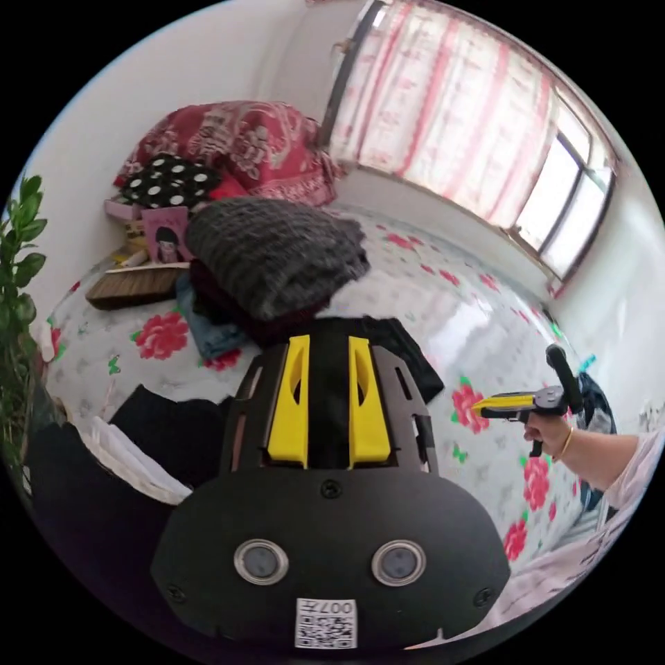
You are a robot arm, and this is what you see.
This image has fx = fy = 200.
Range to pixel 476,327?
About 697 mm
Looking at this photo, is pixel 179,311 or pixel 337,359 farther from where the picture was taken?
Pixel 179,311
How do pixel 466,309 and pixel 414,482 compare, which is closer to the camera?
Pixel 414,482
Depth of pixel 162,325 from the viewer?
About 356 mm
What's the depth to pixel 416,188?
About 1182 mm
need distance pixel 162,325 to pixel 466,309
About 1107 mm
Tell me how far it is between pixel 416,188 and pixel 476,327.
About 1221 mm
